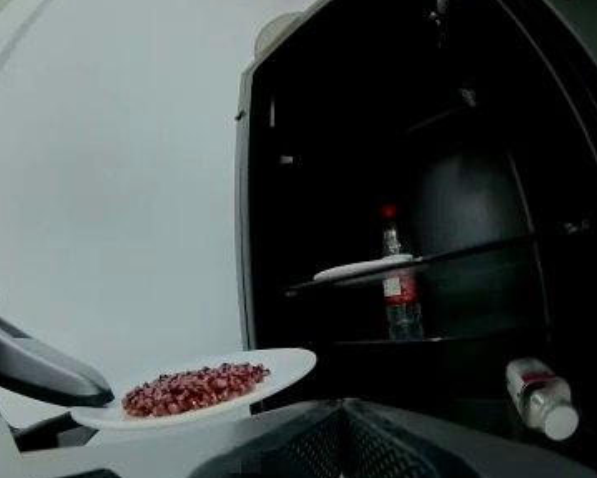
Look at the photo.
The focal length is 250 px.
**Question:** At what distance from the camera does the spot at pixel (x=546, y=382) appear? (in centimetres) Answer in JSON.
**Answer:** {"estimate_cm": 16.8}

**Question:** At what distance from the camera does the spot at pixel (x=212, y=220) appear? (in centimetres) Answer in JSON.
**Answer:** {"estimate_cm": 63.4}

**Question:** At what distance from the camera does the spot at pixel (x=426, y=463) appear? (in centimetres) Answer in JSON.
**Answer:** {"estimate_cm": 4.7}

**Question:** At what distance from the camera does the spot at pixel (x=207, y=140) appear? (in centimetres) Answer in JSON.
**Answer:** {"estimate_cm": 68.1}

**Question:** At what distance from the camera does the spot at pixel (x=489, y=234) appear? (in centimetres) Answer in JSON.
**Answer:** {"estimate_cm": 35.3}

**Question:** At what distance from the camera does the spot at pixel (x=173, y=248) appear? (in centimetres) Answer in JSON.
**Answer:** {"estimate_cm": 55.7}

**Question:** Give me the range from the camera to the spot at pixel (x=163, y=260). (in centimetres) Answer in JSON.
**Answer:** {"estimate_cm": 53.7}

